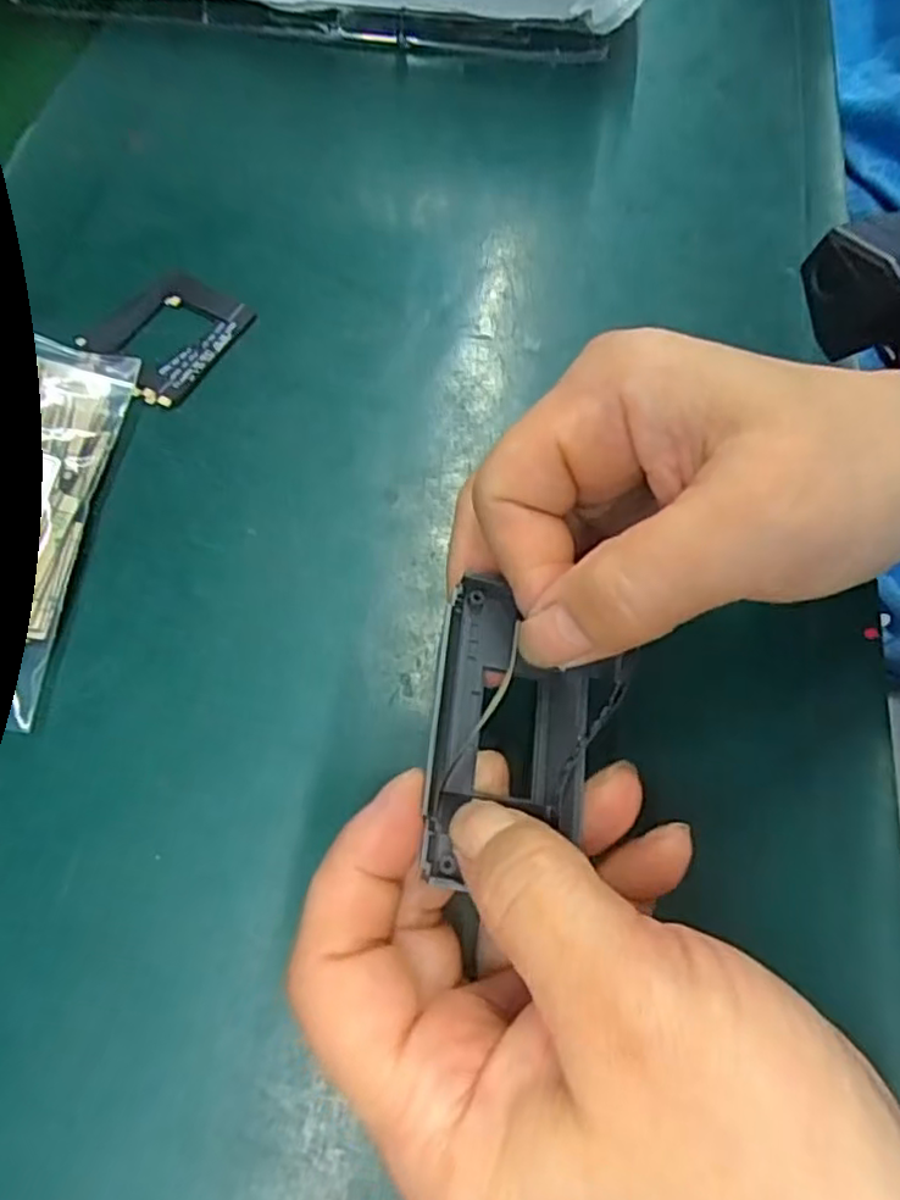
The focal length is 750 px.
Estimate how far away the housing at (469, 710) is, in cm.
18.4
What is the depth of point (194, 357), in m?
0.283
